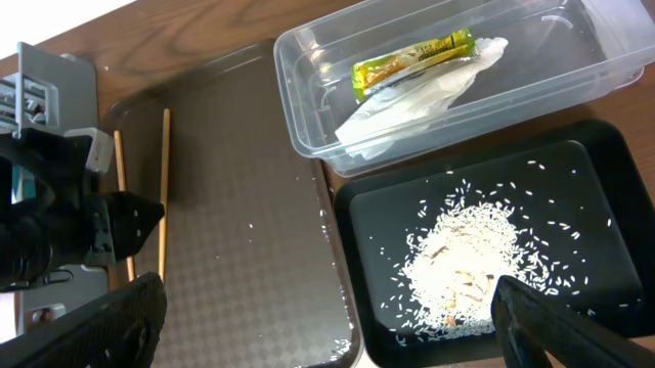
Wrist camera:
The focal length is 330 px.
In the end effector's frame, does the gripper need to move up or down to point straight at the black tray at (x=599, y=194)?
down
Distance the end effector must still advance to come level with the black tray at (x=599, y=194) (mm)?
217 millimetres
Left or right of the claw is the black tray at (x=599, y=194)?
right
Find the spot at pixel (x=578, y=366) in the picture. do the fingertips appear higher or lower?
higher
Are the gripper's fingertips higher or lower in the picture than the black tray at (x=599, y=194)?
lower
